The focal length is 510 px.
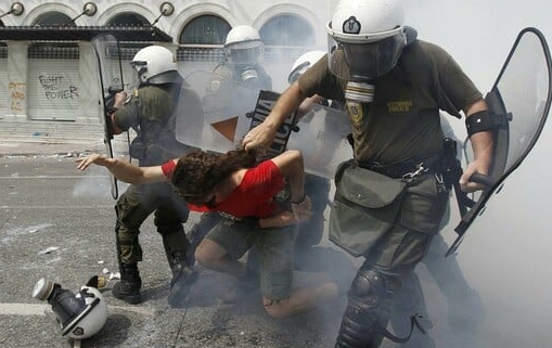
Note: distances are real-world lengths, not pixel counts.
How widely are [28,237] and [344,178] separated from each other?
3.20 metres

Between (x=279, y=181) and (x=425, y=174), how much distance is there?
0.71 metres

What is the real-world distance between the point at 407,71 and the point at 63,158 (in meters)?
9.69

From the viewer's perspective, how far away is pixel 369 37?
5.90ft

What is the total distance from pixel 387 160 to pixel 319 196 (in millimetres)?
1271

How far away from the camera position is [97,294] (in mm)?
2561

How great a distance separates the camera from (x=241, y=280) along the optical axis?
300 centimetres

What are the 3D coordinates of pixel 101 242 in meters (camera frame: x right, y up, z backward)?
(-1.40, -0.55, -4.10)

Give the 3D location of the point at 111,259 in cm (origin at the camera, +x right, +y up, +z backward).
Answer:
(-119, -62, -370)

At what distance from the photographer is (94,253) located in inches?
151

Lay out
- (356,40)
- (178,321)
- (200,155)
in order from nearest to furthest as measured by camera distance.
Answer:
(356,40) < (200,155) < (178,321)

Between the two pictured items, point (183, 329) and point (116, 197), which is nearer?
point (183, 329)

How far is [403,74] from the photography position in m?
1.95

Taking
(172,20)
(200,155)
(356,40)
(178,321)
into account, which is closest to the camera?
(356,40)

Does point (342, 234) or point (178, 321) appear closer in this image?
point (342, 234)

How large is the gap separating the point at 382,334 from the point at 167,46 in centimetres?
1357

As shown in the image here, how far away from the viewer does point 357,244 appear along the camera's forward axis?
199 centimetres

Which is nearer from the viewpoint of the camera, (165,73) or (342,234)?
(342,234)

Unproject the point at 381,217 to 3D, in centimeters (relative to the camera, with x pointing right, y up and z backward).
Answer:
(41, -17, -198)

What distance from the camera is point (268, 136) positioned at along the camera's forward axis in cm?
221

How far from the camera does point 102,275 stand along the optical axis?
3358mm

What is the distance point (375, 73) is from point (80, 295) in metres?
1.78

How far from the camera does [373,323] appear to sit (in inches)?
75.4
